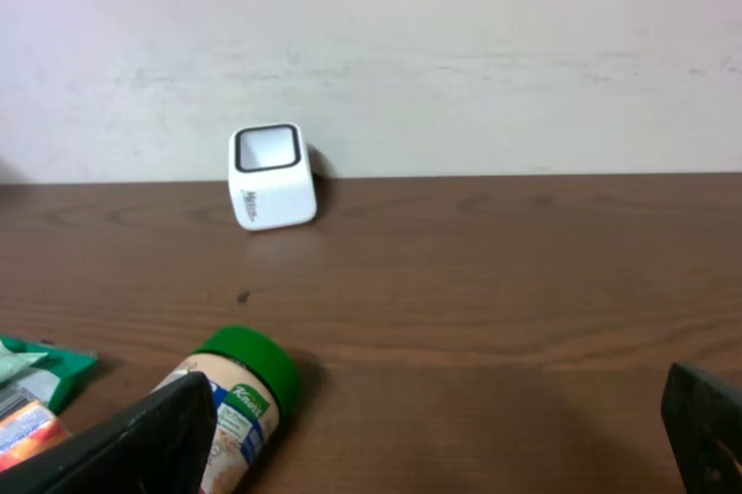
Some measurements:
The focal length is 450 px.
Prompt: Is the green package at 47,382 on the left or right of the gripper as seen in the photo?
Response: left

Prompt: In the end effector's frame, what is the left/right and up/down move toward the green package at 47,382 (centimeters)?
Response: left by 26.0 cm, down by 13.7 cm

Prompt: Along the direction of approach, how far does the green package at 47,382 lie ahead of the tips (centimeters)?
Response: about 15.9 cm

